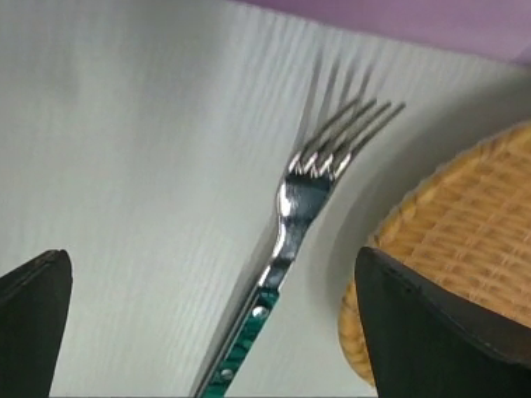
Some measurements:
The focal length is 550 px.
How far forward until the jaws are level with the woven orange plate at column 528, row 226? Use mm. A rough figure will do. Answer in a sentence.
Looking down the gripper's axis, the fingertips are behind the woven orange plate by 70 millimeters.
Identify whether the woven orange plate is left or right of the gripper in the image. Answer in a sentence.
In the photo, the woven orange plate is found to the right of the gripper.
